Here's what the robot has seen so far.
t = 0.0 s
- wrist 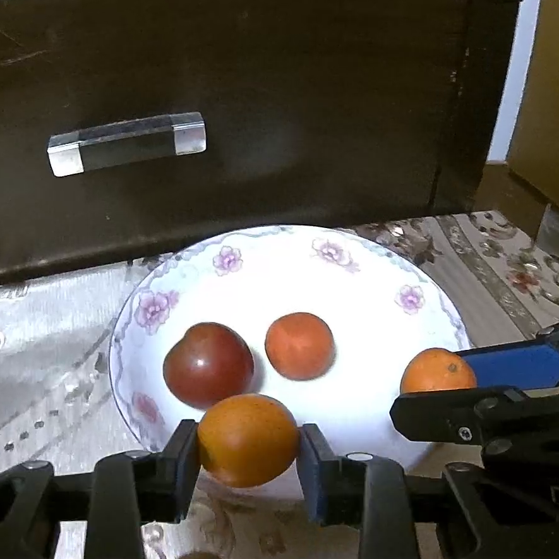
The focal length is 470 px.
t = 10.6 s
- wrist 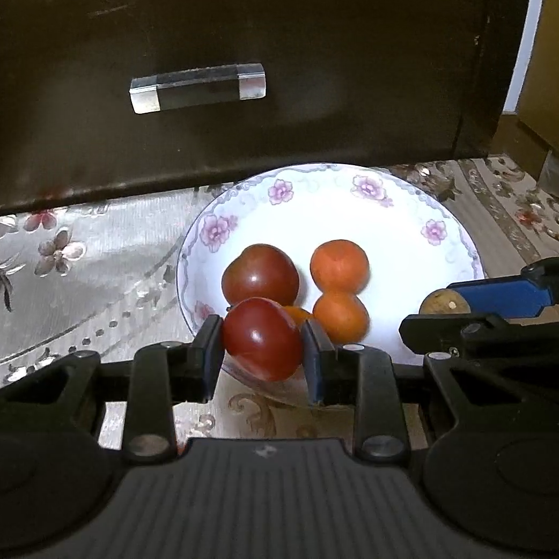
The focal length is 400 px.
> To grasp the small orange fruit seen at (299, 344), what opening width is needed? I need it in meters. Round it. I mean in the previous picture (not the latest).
0.04
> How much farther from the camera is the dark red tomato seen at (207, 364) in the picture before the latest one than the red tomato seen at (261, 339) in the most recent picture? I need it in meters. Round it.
0.07
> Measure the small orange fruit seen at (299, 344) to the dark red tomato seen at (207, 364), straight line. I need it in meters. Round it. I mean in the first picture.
0.05
